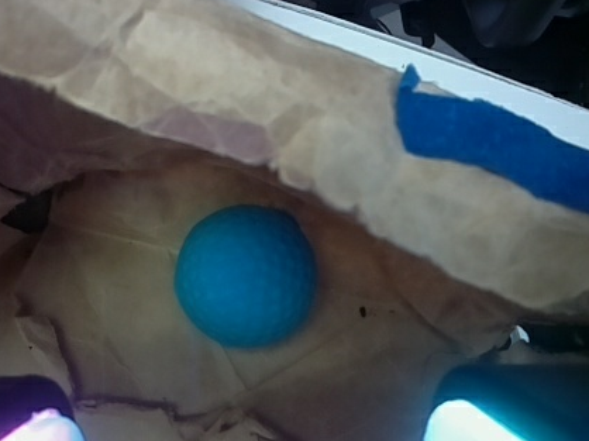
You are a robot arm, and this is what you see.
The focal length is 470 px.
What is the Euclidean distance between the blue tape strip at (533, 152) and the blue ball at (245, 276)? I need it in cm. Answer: about 7.8 cm
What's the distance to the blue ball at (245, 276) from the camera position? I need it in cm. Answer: about 12.2 cm
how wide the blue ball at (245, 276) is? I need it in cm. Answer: about 3.9 cm
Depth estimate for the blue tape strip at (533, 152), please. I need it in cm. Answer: about 5.5 cm
